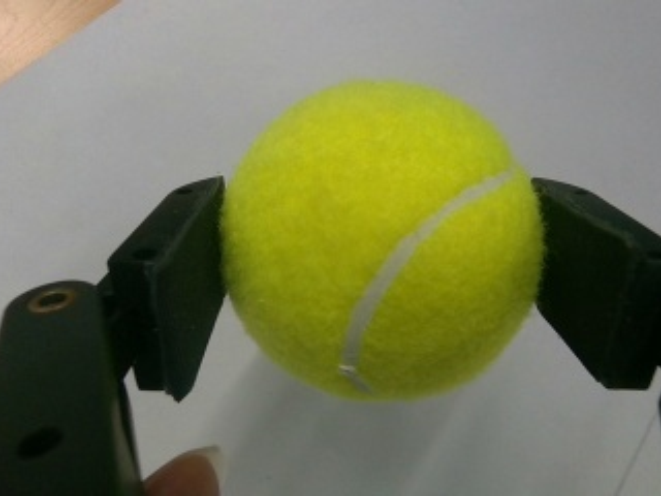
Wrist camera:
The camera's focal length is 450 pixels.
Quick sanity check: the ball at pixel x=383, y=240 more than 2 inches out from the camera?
yes
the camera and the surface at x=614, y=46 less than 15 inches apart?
yes
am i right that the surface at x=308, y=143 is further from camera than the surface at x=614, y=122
no
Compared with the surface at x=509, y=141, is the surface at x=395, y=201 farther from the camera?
no
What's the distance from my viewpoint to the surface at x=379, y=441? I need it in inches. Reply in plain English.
The surface at x=379, y=441 sits 6.3 inches from the camera.
